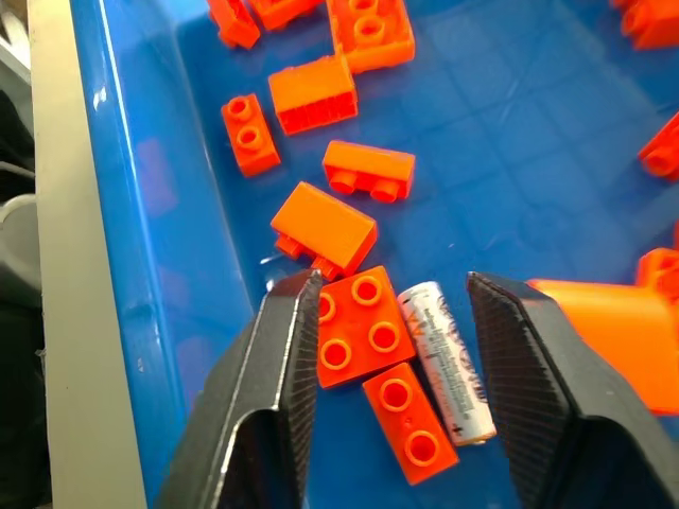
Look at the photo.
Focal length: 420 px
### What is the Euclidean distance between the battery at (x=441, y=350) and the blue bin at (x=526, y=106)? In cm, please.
10.9

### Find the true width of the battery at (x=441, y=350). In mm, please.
13

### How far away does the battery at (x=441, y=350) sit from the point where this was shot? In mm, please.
117

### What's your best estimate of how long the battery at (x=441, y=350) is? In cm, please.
4.6

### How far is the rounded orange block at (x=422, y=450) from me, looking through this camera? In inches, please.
4.5

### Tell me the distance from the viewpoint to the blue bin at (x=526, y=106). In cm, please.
16.6

